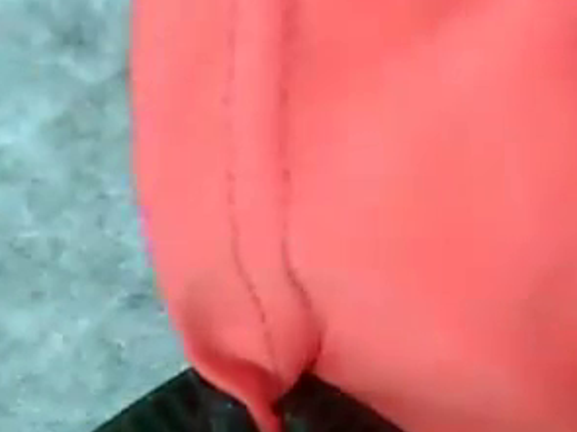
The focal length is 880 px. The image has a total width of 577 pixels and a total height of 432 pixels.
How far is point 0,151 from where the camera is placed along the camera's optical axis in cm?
10.8

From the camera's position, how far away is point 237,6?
9.2 centimetres

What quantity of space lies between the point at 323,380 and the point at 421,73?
0.043 meters

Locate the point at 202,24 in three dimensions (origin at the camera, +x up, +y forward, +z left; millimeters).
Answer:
(20, 94, 9)

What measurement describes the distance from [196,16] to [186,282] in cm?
3.2

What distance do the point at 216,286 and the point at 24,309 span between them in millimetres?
29

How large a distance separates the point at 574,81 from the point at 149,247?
0.053m

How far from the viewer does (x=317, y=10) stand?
93mm

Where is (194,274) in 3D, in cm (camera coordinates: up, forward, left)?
(-0.7, 10.6, 1.1)

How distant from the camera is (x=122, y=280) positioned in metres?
0.114

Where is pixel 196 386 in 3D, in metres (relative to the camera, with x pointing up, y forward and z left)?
(-0.022, 0.113, 0.012)

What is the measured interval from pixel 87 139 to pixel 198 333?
0.089 feet

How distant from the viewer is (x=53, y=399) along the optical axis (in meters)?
0.124

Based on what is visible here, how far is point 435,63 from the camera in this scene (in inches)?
3.68

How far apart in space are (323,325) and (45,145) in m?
0.040

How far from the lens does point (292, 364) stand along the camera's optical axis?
0.112 metres

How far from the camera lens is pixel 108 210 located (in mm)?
110

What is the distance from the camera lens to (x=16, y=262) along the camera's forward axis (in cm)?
11.5
